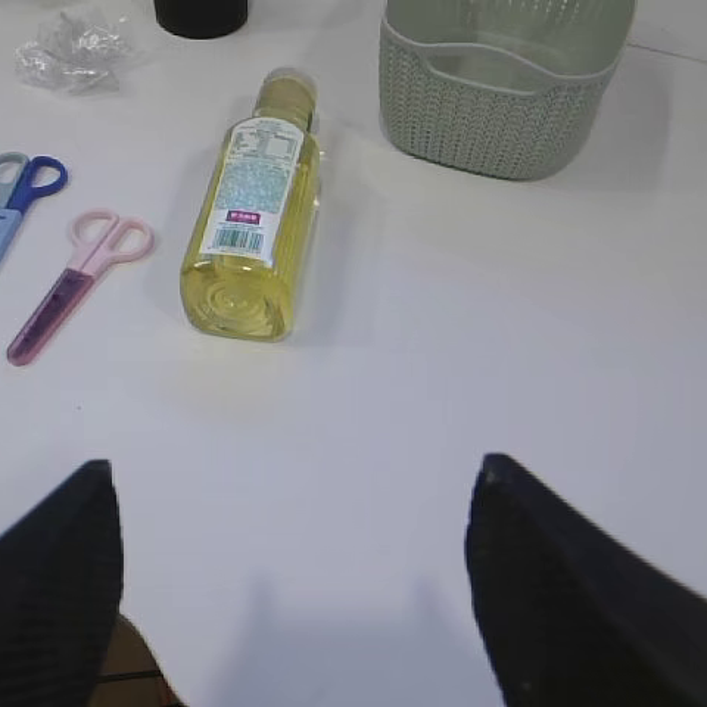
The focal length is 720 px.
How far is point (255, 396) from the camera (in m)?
0.39
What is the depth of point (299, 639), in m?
0.32
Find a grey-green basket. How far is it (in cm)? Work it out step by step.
Pixel: (503, 67)
Opposite edges: (379, 90), (604, 90)
Span in pixels = 604 - 379 = 225 px
Real span ≈ 14.2 cm
Depth = focal length * real span / span in pixels = 720 * 14.2 / 225 = 45.4 cm
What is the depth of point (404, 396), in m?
0.40
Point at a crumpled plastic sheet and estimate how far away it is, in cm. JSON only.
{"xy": [72, 44], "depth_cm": 59.1}
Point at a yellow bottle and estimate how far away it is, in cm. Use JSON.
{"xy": [249, 206], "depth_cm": 39.4}
